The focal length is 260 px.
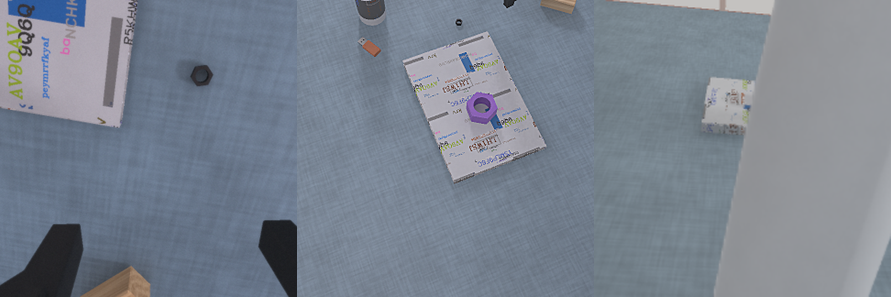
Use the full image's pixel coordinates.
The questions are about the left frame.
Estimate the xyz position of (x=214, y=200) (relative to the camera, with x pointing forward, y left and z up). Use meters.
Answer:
(0.167, -0.042, -0.033)

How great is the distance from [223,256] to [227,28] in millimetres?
143

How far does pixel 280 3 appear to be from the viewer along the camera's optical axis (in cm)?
12.8

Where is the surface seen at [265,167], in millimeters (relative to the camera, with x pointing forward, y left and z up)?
(157, -69, -11)

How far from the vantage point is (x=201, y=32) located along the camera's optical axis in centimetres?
13.3

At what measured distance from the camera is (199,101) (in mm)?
145

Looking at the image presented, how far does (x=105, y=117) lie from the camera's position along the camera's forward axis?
138 mm

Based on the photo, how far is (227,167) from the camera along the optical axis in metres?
0.158

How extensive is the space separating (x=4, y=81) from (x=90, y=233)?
0.109 metres

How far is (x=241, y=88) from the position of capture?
0.142m

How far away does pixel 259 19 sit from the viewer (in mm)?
131

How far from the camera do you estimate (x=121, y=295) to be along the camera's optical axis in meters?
0.168

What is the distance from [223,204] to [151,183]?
0.156 ft

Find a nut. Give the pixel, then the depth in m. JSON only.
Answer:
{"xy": [206, 80], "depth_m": 0.137}
